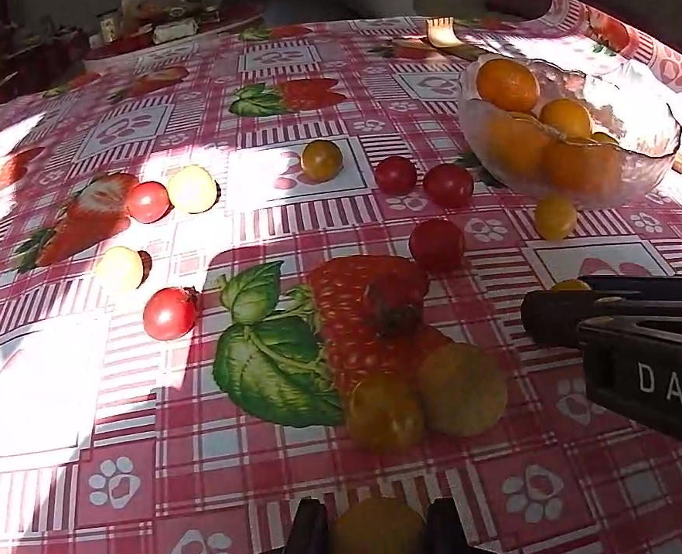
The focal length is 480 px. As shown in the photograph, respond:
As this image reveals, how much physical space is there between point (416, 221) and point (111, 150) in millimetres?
229

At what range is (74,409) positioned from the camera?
150 millimetres

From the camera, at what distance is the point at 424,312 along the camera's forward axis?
0.570ft

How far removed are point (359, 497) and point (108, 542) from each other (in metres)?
0.078

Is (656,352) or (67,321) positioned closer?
(656,352)

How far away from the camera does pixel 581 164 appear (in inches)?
7.39

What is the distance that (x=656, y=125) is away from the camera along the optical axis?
224mm

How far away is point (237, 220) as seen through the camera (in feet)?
0.736

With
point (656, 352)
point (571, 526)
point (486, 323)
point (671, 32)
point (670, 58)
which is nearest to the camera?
point (656, 352)

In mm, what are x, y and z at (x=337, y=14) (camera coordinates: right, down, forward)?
(-53, -1706, 2734)

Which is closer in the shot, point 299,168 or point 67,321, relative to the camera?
point 67,321

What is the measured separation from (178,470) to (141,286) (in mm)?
92

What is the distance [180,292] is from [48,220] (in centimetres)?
15.4

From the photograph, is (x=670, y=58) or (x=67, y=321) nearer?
(x=67, y=321)

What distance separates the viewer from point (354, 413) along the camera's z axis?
12.8 centimetres

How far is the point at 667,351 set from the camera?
0.061m

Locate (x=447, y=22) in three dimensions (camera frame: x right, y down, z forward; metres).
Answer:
(0.102, -0.275, 0.445)

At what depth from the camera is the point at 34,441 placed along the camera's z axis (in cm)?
14.1

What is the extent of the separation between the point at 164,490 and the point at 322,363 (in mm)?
66

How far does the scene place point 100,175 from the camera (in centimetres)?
28.1

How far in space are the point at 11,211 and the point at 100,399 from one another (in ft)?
0.680

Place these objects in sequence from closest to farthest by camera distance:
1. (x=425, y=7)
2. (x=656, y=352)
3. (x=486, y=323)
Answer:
(x=656, y=352)
(x=486, y=323)
(x=425, y=7)

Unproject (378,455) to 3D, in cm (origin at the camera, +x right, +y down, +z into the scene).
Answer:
(1.1, 5.2, 13.1)
